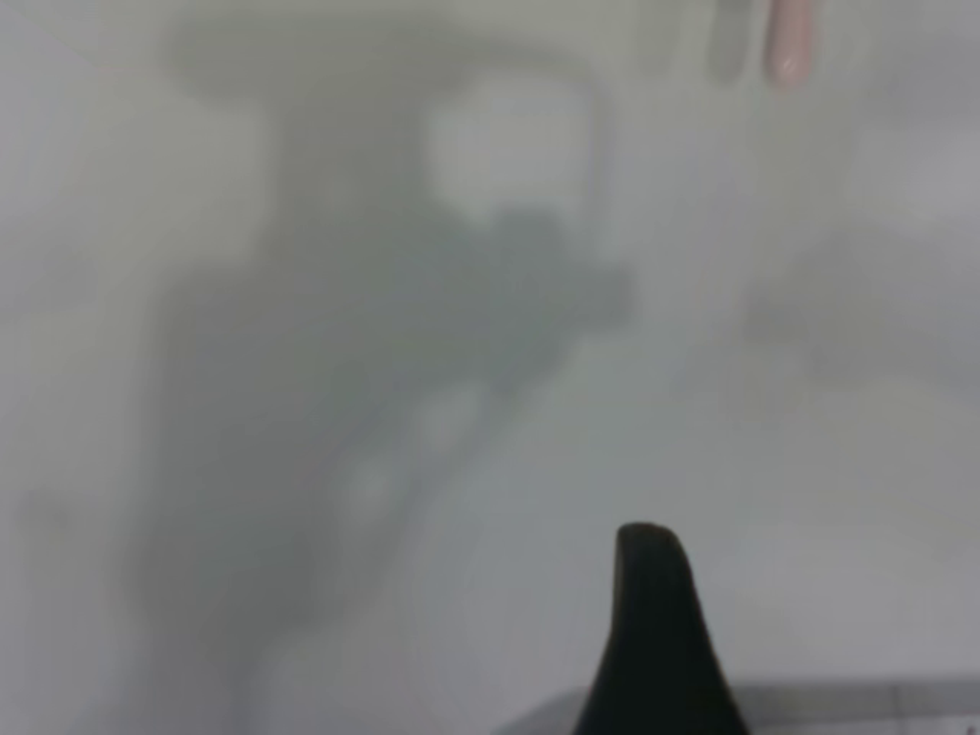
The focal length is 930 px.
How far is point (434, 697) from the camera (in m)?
0.376
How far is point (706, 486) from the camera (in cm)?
37.0
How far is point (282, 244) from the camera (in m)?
0.328
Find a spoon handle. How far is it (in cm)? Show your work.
Position in the image: (789, 39)
Edge pixels: (766, 44), (813, 44)
Span in the image = 813 - 766 = 47 px
True span ≈ 1.7 cm
Distance = focal length × true span / span in the image = 930 × 1.7 / 47 = 33.6 cm
